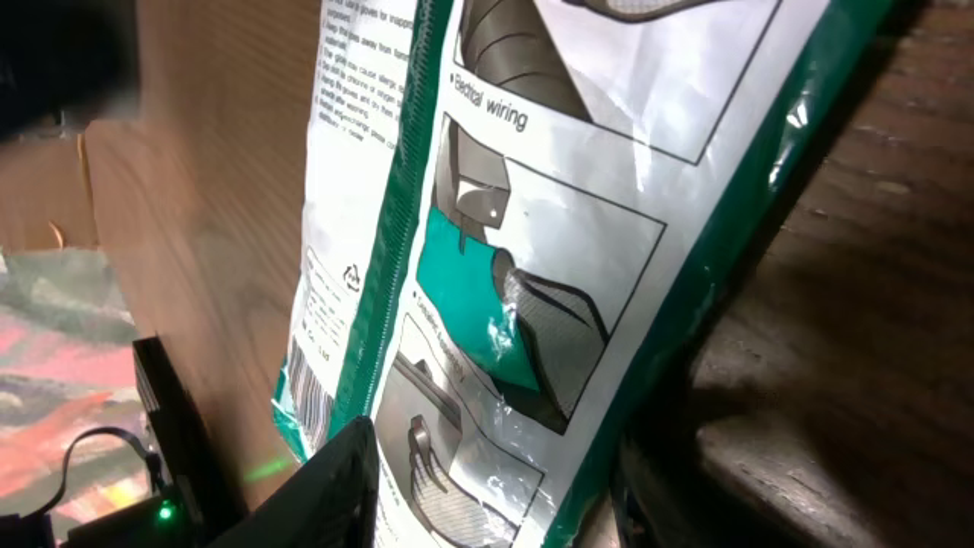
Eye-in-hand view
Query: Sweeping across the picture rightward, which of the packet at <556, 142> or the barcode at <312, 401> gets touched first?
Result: the barcode
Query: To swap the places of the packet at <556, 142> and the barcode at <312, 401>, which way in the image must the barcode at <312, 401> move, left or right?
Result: right
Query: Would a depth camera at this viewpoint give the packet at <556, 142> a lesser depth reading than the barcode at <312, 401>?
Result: yes
